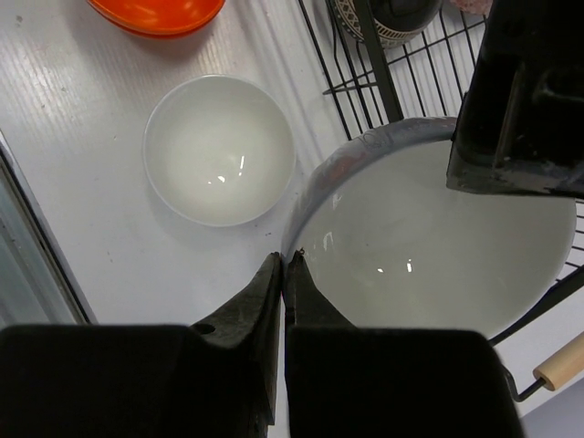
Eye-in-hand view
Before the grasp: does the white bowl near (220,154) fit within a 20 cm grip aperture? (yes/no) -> yes
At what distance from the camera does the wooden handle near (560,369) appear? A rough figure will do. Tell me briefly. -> 27 cm.
